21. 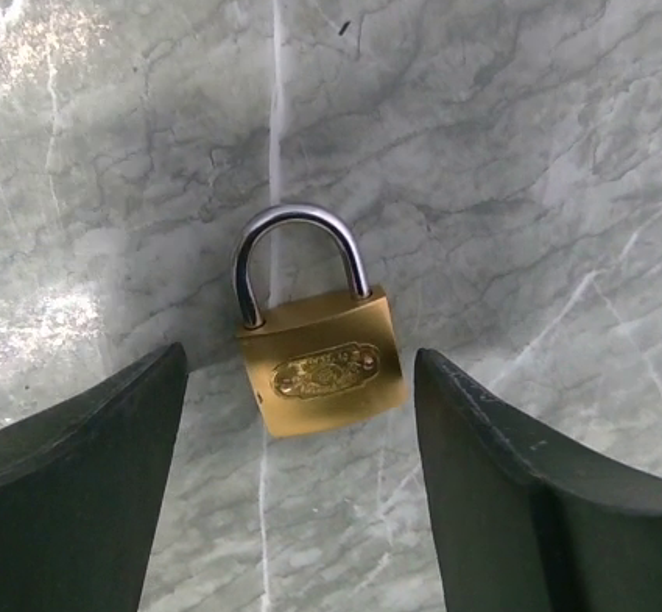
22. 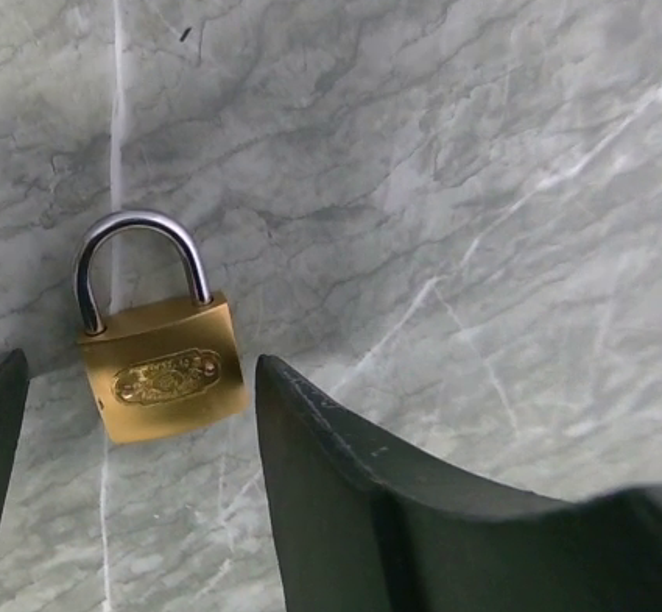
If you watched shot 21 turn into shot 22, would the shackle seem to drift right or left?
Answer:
left
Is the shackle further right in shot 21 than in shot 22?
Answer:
yes
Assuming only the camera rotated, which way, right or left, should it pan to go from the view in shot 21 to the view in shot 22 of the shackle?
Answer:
right
